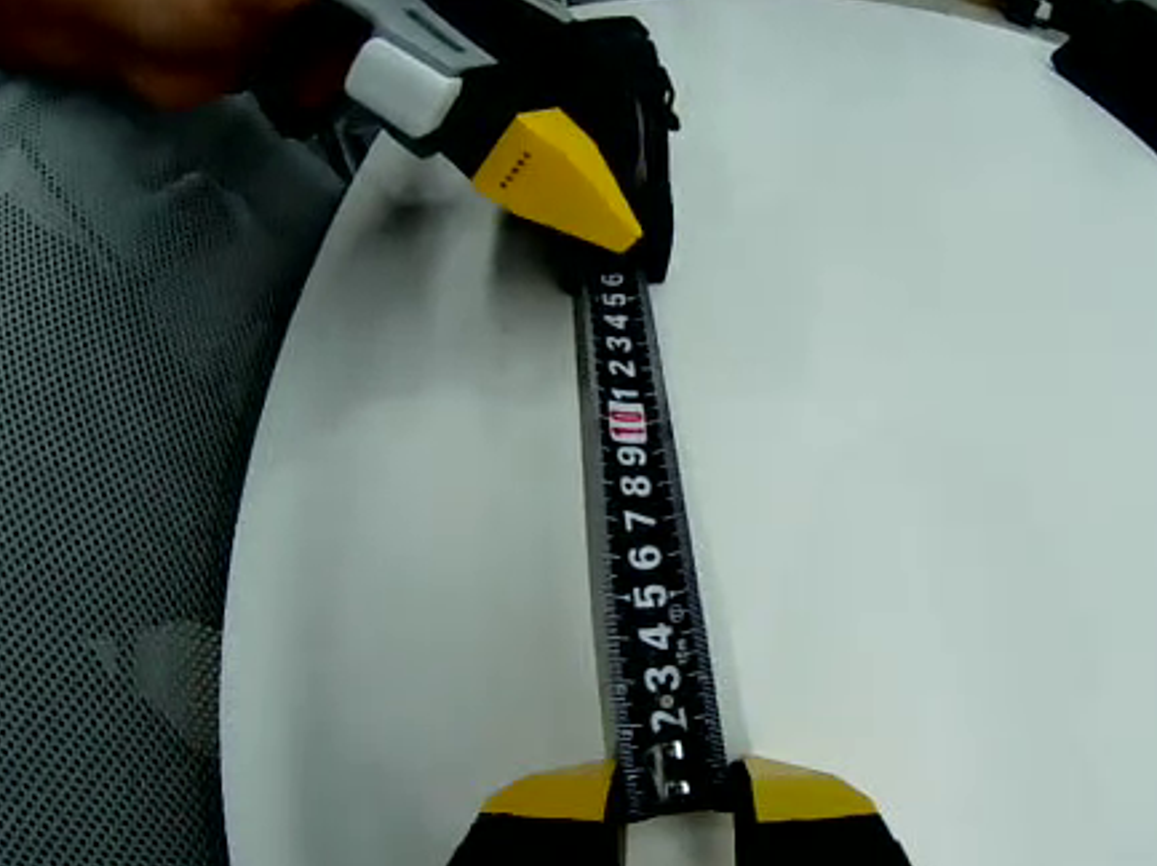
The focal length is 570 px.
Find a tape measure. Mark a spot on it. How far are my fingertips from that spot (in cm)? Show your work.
Where the fingertips would meet: pixel (680, 754), depth ~ 12.5 cm
Tape measure: pixel (655, 674), depth ~ 12.2 cm
Ahead = object depth - fingertip depth = 12.2 - 12.5 = -0.3 cm
Right of the fingertips ~ -0.6 cm
Down from the fingertips ~ -2.2 cm
Distance = sqrt(ahead**2 + right**2 + down**2) = sqrt((-0.3)**2 + (-0.6)**2 + (-2.2)**2) = 2.3 cm
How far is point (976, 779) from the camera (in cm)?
11.8
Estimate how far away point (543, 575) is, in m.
0.148
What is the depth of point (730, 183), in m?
0.218
